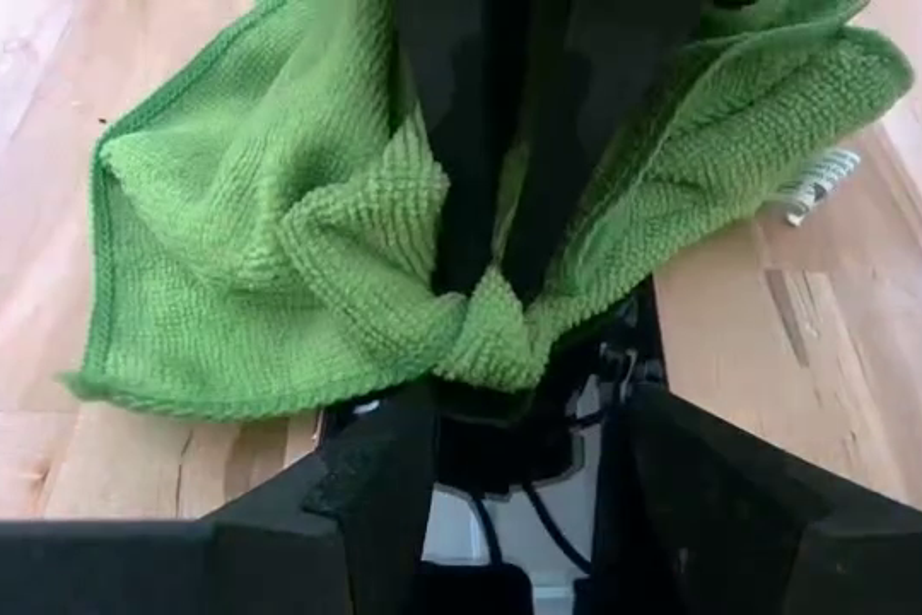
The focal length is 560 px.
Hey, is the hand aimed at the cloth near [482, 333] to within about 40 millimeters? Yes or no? yes
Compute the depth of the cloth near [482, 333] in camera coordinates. 110 millimeters
